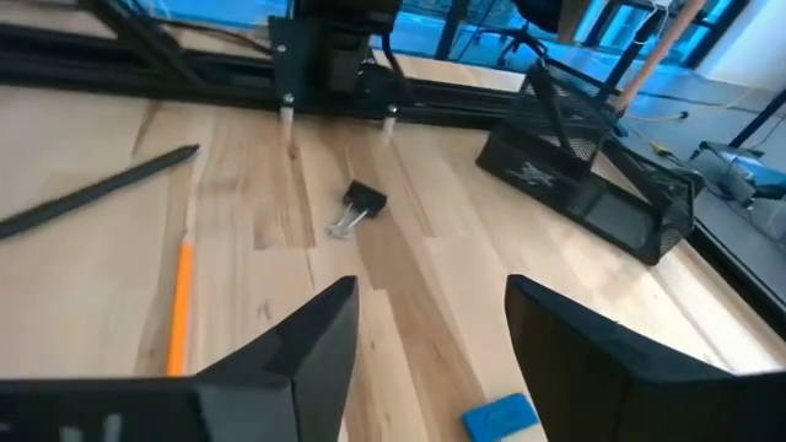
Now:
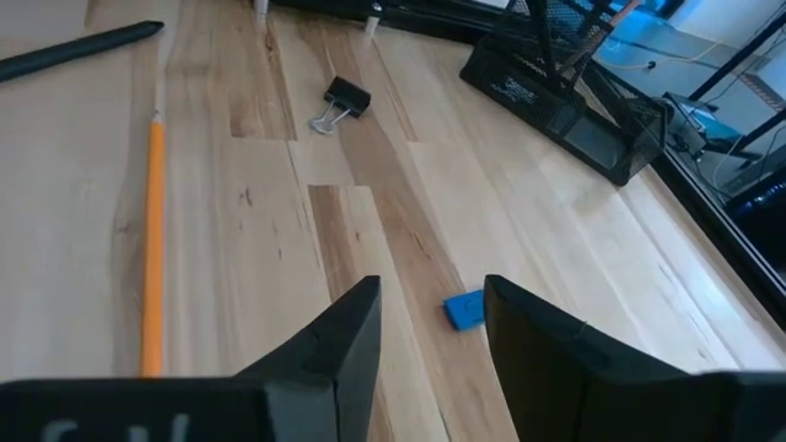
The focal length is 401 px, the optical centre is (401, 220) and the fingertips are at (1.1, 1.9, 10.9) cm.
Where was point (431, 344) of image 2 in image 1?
out of view
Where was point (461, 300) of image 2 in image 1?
[481, 412]
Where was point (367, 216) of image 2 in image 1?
[383, 323]
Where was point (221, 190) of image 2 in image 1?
[242, 306]
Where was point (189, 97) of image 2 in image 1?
[218, 214]
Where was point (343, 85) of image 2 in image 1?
[359, 187]
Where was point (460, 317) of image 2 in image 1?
[480, 433]
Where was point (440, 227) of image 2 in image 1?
[459, 331]
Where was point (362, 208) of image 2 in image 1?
[378, 314]
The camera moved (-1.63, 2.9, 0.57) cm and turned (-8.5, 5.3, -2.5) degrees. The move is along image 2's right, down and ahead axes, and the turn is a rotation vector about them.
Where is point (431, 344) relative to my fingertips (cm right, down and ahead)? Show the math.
Match in image 1: out of view, so can't triangulate
Estimated depth ≈ 22.4 cm
Right of the camera = (x − centre x) × depth ÷ focal length = (431 − 401) × 22.4 ÷ 401 = 1.7 cm
Down from the camera = (y − centre y) × depth ÷ focal length = (344 − 220) × 22.4 ÷ 401 = 6.9 cm
Offset = (right, down, depth) − fingertips = (1.7, 6.9, 22.4) − (1.1, 1.9, 10.9) = (0.6, 5.0, 11.5) cm
Is that point where the fingertips would close? no
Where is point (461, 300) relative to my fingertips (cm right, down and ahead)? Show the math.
Match in image 1: (481, 412)
Lens distortion: small
With the camera's turn undone = (481, 412) rotated by (8.5, -5.3, 2.5) degrees = (433, 344)
Disparity in y = 344 − 300 = 44 px
Pixels from centre = 344 − 220 = 124 px
Depth = (focal length × move down − pixels from centre × move ahead) ÷ disparity = (401 × 2.9 − 124 × 0.57) ÷ 44 = (1162.9 − 70.68) ÷ 44 = 1092.22 ÷ 44 = 24.8 cm
Right of the camera = (x − centre x) × depth ÷ focal length = (461 − 401) × 24.8 ÷ 401 = 3.7 cm
Down from the camera = (y − centre y) × depth ÷ focal length = (300 − 220) × 24.8 ÷ 401 = 4.9 cm
Offset = (right, down, depth) − fingertips = (3.7, 4.9, 24.8) − (1.1, 1.9, 10.9) = (2.6, 3.0, 13.9) cm
Is that point where the fingertips would close? no
